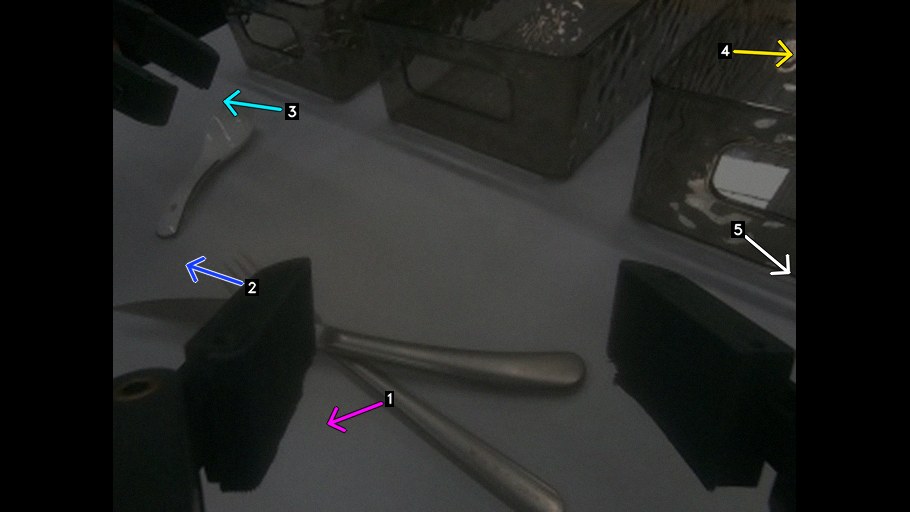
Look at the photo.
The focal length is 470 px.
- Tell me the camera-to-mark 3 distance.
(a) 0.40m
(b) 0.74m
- a
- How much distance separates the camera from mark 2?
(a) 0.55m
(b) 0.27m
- b
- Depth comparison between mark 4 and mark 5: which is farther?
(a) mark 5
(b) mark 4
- b
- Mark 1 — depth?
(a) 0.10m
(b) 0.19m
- b
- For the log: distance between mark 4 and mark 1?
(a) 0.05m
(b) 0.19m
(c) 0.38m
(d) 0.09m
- c
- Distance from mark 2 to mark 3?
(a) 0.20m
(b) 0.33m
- a
